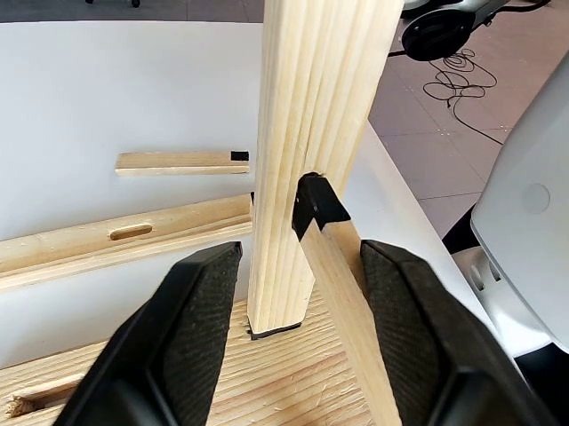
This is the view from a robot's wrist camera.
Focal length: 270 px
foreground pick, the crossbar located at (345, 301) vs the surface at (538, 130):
the crossbar located at (345, 301)
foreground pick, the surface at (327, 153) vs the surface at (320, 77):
the surface at (320, 77)
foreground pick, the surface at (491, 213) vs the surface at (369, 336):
the surface at (369, 336)
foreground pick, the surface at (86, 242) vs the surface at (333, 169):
the surface at (333, 169)
